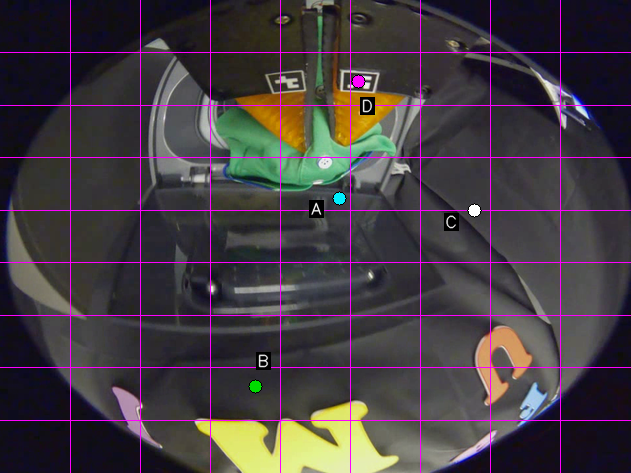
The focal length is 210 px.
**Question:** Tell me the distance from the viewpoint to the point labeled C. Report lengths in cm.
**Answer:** 73.9

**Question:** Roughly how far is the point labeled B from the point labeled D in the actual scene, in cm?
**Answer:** 51.3

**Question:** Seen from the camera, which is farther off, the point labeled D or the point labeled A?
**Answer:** point labeled A

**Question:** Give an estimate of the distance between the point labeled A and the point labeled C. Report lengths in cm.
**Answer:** 80.3

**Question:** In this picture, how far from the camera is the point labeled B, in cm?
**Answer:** 31.1

